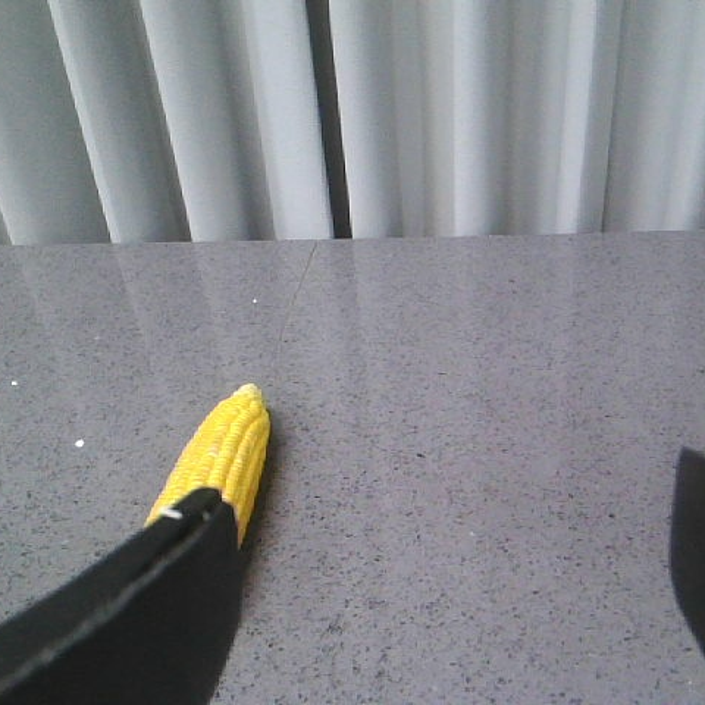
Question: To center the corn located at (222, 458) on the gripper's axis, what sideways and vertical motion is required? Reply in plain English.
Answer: The gripper should go 0.13m to the left and 0.14m down.

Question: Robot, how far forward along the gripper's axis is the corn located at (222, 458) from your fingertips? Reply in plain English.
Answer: That'd be 0.26m.

